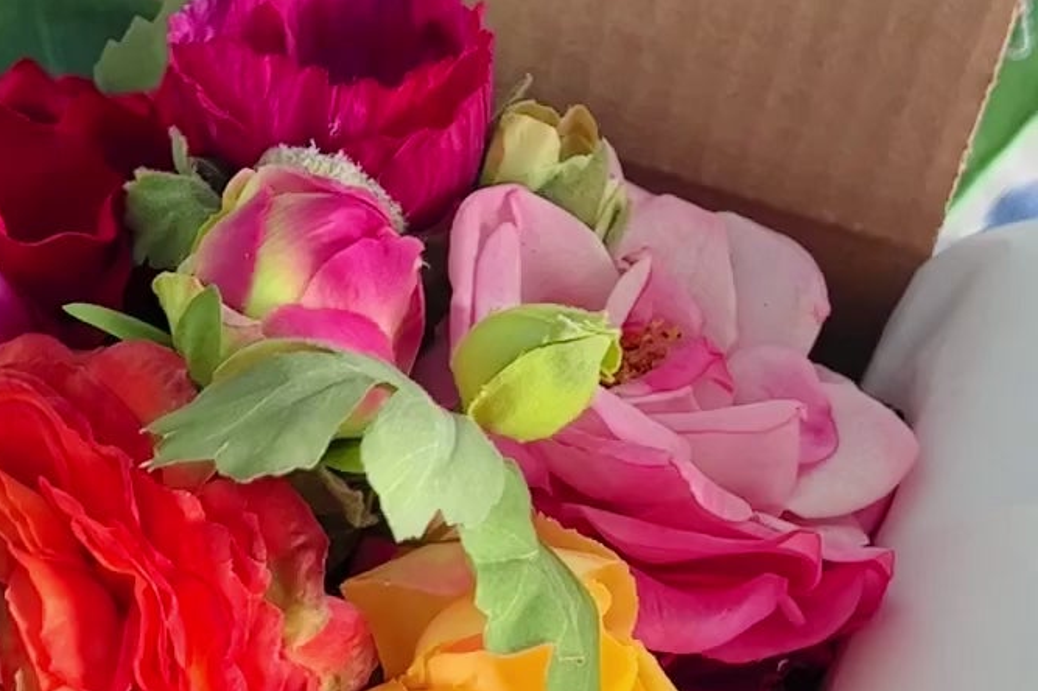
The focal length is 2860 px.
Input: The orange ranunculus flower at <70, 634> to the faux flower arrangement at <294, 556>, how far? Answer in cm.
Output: Straight line: 6.2 cm.
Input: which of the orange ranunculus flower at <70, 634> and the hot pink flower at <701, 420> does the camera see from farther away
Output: That would be the hot pink flower.
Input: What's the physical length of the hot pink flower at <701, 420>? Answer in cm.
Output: Approximately 11.4 cm.
